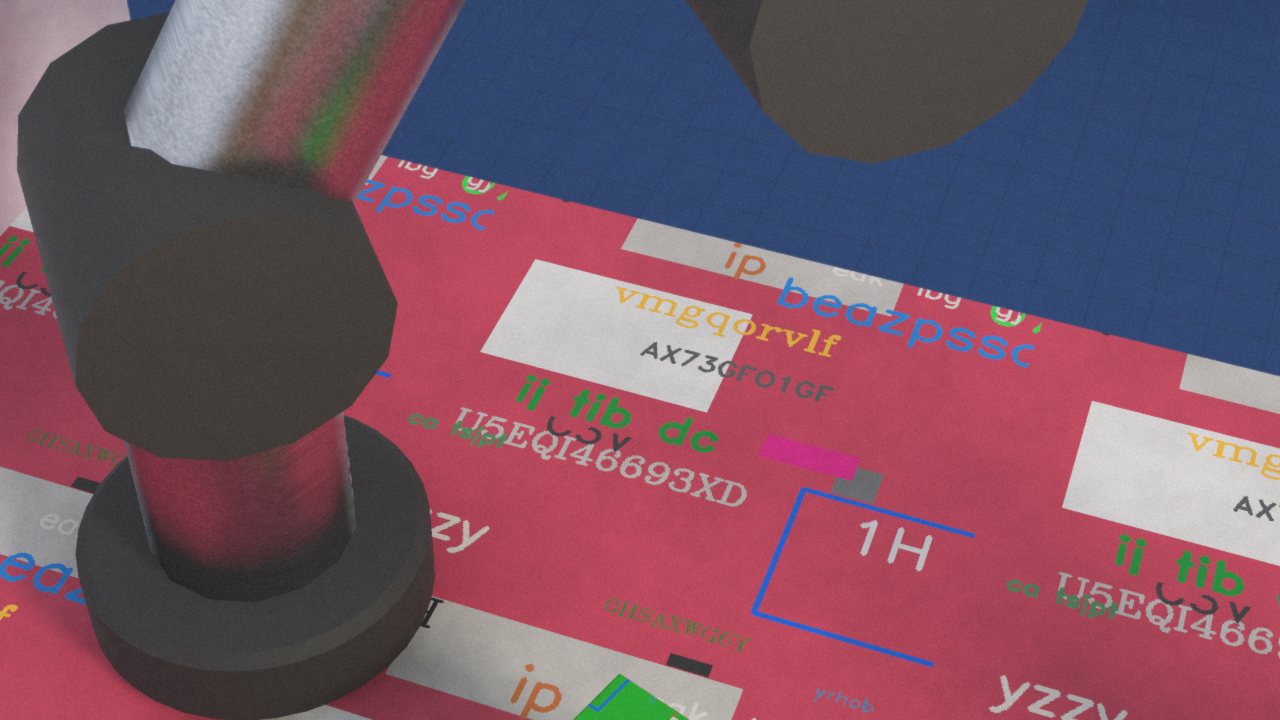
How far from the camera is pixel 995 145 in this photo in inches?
74.09

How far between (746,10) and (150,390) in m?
0.212

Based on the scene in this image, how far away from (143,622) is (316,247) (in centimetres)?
17.3

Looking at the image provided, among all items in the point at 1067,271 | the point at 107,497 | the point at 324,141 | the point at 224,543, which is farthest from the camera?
the point at 1067,271

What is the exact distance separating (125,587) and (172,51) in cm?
20.3

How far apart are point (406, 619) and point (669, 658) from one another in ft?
0.297

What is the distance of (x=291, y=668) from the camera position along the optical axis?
25.68 inches

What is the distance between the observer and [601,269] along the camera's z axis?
833mm

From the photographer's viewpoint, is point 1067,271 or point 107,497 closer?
point 107,497

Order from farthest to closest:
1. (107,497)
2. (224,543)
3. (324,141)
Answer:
(107,497) → (224,543) → (324,141)

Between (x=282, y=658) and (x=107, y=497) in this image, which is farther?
(x=107, y=497)

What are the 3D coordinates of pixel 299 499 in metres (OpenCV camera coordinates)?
(-0.108, 0.044, 0.641)

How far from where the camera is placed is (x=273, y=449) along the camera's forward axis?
619 mm

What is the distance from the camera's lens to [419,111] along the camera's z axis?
6.251ft

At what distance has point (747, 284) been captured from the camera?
0.828 meters

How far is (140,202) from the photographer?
0.543 metres

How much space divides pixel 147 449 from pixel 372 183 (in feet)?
1.016

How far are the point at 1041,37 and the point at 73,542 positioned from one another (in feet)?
1.337

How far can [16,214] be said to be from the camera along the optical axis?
2.786 feet

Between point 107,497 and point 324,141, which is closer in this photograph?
point 324,141

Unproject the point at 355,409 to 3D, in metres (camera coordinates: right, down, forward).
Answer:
(-0.109, 0.019, 0.774)

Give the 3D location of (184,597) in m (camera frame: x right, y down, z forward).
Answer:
(-0.149, 0.078, 0.664)

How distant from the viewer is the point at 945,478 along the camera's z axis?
753 mm
